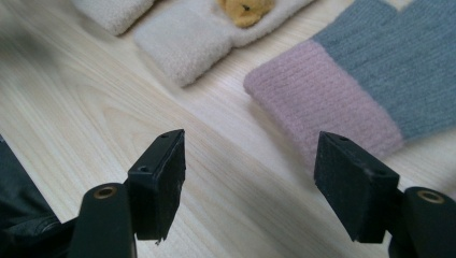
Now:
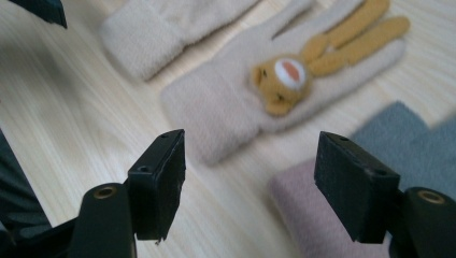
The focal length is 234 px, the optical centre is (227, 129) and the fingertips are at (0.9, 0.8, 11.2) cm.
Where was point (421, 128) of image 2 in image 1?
[388, 10]
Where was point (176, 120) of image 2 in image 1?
[148, 48]
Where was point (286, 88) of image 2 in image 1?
out of view
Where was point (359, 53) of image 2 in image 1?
out of view
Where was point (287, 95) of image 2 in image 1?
[252, 3]
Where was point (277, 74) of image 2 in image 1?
out of view
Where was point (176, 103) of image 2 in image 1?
[148, 36]
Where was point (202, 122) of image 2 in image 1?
[173, 43]
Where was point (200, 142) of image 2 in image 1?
[173, 60]
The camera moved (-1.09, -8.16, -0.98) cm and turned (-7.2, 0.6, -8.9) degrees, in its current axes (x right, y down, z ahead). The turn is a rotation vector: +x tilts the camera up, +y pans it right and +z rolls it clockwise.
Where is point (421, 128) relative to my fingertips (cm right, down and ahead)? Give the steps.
In image 1: (388, 10)
Lens distortion: small
Without the rotation = (388, 10) rotated by (7.2, -0.6, 8.9) degrees = (415, 0)
Parallax in y = 0 - 128 = -128 px
Pixels from centre = 0 - 129 = -129 px
Depth = (focal length × move down - pixels from centre × move ahead) / parallax = (234 × (-8.16) - (-129) × (-0.98)) / (-128) = (-1909.44 - 126.42) / (-128) = -2035.86 / (-128) = 15.9 cm
Right of the camera = (x - centre x) × depth / focal length = (421 - 227) × 15.9 / 234 = 13.2 cm
Down from the camera = (y - centre y) × depth / focal length = (128 - 129) × 15.9 / 234 = -0.1 cm
From the fingertips = (right, down, depth) - fingertips = (13.2, -0.1, 15.9) - (0.9, 0.8, 11.2) = (12.3, -0.9, 4.7) cm
Between the fingers? no
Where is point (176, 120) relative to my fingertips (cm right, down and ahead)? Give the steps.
In image 1: (148, 48)
Lens distortion: small
Without the rotation = (148, 48) rotated by (7.2, -0.6, 8.9) degrees = (157, 1)
Parallax in y = 1 - 120 = -119 px
Pixels from centre = 1 - 129 = -128 px
Depth = (focal length × move down - pixels from centre × move ahead) / parallax = (234 × (-8.16) - (-128) × (-0.98)) / (-119) = (-1909.44 - 125.44) / (-119) = -2034.88 / (-119) = 17.1 cm
Right of the camera = (x - centre x) × depth / focal length = (176 - 227) × 17.1 / 234 = -3.7 cm
Down from the camera = (y - centre y) × depth / focal length = (120 - 129) × 17.1 / 234 = -0.7 cm
From the fingertips = (right, down, depth) - fingertips = (-3.7, -0.7, 17.1) - (0.9, 0.8, 11.2) = (-4.6, -1.5, 5.9) cm
Between the fingers? no
